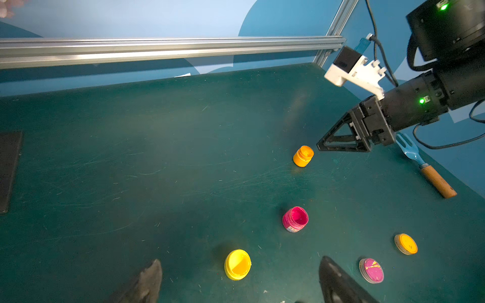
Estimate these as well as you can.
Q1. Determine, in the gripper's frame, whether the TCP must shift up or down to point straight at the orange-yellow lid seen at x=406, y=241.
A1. down

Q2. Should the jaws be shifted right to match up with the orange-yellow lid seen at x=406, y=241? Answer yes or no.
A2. yes

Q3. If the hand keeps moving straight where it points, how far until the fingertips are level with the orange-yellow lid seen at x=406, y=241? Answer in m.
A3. 0.158 meters

